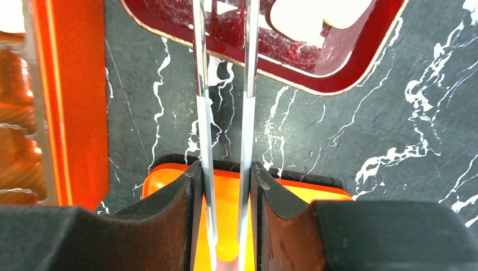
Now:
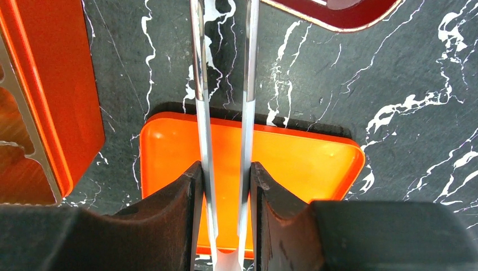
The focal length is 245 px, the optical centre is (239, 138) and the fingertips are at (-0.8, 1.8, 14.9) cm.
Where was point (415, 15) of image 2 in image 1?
[384, 82]
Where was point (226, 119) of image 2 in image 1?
[225, 170]
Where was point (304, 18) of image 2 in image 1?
[291, 84]
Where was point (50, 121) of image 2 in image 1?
[66, 168]
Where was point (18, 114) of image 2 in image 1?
[34, 164]
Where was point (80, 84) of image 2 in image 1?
[95, 136]
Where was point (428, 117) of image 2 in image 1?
[410, 168]
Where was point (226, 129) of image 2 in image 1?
[225, 178]
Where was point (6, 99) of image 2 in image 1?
[26, 150]
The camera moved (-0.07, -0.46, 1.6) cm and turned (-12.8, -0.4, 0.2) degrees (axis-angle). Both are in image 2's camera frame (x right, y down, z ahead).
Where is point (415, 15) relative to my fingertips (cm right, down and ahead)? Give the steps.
In image 1: (384, 82)
Lens distortion: small
Corrected for the turn = (384, 82) rotated by (12.8, 0.4, -0.2) degrees = (398, 19)
Disparity in x = 398 − 415 = -17 px
Pixels from centre = 398 − 239 = 159 px
Depth = (focal length × move right − pixels from centre × move ahead) ÷ disparity = (245 × (-0.07) − 159 × 1.6) ÷ (-17) = (-17.15 − 254.4) ÷ (-17) = -271.55 ÷ (-17) = 16.0 cm
Right of the camera ≈ 11.7 cm
Down from the camera ≈ -8.2 cm
Offset = (right, down, depth) − fingertips = (11.7, -8.2, 16.0) − (-0.8, 1.8, 14.9) = (12.5, -10.0, 1.1) cm
Is that point where the fingertips would close? no
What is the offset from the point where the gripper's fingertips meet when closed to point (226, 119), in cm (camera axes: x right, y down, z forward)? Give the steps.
In image 1: (225, 170)
Lens distortion: small
Corrected for the turn = (225, 170) rotated by (12.8, 0.4, -0.2) degrees = (227, 115)
Disparity in y = 115 − 119 = -4 px, too small to triangulate
Estimated depth ≈ 18.8 cm
Right of the camera = (x − centre x) × depth ÷ focal length = (226 − 239) × 18.8 ÷ 245 = -1.0 cm
Down from the camera = (y − centre y) × depth ÷ focal length = (119 − 138) × 18.8 ÷ 245 = -1.5 cm
Offset = (right, down, depth) − fingertips = (-1.0, -1.5, 18.8) − (-0.8, 1.8, 14.9) = (-0.2, -3.3, 3.9) cm
Is that point where the fingertips would close? no
